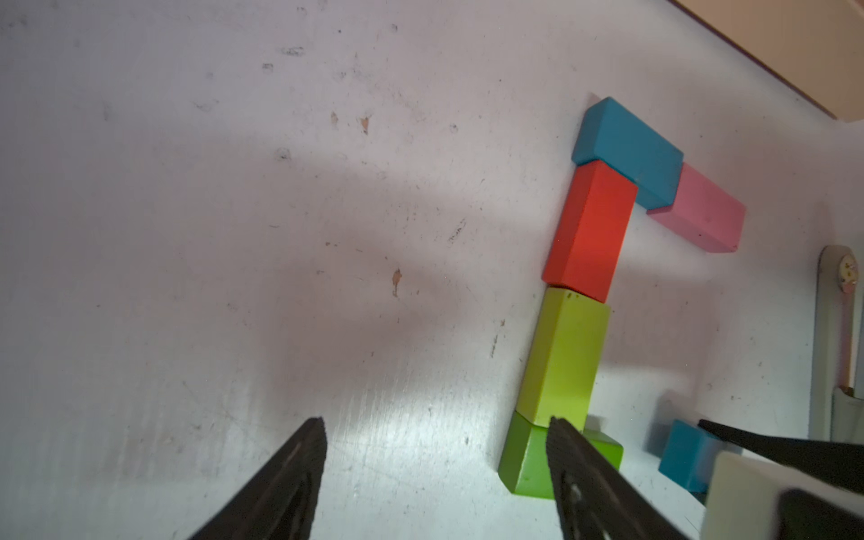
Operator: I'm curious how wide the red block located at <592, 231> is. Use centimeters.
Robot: Approximately 3.2 cm
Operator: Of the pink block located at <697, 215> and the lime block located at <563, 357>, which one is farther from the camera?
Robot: The pink block
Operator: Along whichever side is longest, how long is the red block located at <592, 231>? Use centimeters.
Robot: Approximately 5.9 cm
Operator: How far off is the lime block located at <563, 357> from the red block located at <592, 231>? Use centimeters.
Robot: Approximately 5.7 cm
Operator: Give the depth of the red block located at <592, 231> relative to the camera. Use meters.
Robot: Approximately 0.144 m
